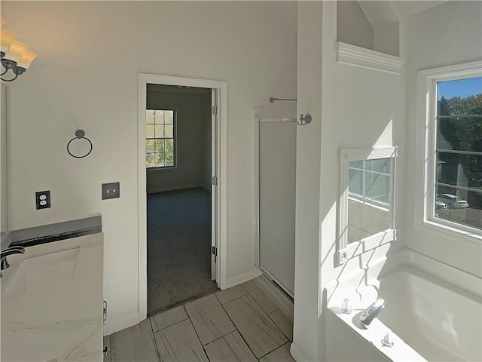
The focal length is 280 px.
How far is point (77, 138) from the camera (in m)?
1.97
